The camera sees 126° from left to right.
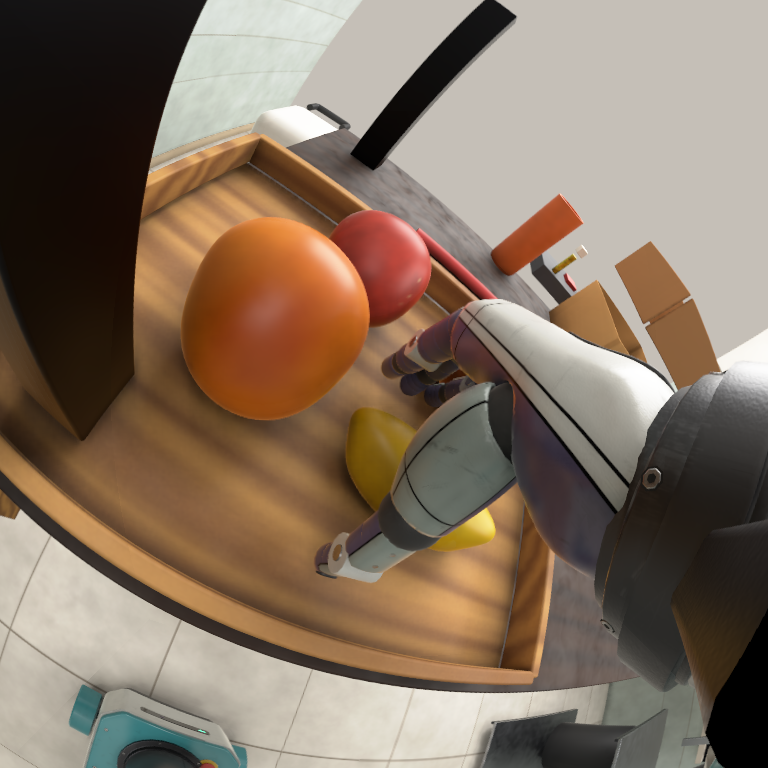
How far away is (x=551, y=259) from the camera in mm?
678

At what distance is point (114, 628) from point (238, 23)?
2088mm

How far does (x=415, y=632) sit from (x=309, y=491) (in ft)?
0.339

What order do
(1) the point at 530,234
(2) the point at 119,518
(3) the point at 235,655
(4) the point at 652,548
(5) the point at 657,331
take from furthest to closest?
(3) the point at 235,655 > (1) the point at 530,234 > (5) the point at 657,331 > (2) the point at 119,518 > (4) the point at 652,548

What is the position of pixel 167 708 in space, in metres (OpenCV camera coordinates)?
(-0.496, 0.744, 0.432)

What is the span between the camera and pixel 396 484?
9.8cm

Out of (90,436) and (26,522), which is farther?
(26,522)

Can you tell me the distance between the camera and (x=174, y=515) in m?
0.125

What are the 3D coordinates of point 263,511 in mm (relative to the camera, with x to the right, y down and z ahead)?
(-57, 60, 150)

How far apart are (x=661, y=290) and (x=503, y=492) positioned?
19.27 inches

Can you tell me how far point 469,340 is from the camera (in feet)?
0.355

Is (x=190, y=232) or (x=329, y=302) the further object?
(x=190, y=232)

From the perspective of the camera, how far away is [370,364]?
0.232 m

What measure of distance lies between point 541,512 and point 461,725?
5.103 feet

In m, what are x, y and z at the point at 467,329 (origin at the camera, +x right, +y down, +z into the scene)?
(0.028, -0.018, 0.113)

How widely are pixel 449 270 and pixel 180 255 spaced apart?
1.072ft

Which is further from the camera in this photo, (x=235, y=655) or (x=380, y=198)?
(x=235, y=655)

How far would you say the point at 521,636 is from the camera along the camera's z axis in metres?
0.181

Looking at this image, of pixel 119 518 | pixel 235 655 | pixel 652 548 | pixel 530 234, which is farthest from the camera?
pixel 235 655

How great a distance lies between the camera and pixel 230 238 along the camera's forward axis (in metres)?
0.119

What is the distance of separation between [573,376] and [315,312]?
3.50 inches

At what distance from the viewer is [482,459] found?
7.9 cm

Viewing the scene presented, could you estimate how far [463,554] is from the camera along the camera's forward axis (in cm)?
20.7
